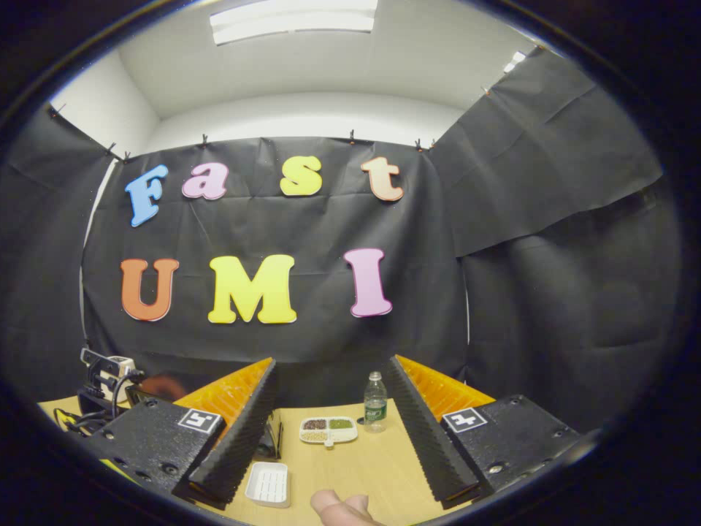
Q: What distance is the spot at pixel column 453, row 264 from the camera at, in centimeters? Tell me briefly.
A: The spot at pixel column 453, row 264 lies at roughly 99.1 centimeters from the camera.
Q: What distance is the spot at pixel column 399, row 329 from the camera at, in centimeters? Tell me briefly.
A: The spot at pixel column 399, row 329 lies at roughly 92.7 centimeters from the camera.
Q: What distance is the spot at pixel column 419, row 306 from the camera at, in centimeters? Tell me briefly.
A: The spot at pixel column 419, row 306 lies at roughly 95.1 centimeters from the camera.
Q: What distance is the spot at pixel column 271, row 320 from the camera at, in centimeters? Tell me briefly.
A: The spot at pixel column 271, row 320 lies at roughly 83.4 centimeters from the camera.
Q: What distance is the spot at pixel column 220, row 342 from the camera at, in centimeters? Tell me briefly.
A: The spot at pixel column 220, row 342 lies at roughly 74.7 centimeters from the camera.
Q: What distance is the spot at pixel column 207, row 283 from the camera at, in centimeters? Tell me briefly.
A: The spot at pixel column 207, row 283 lies at roughly 79.3 centimeters from the camera.
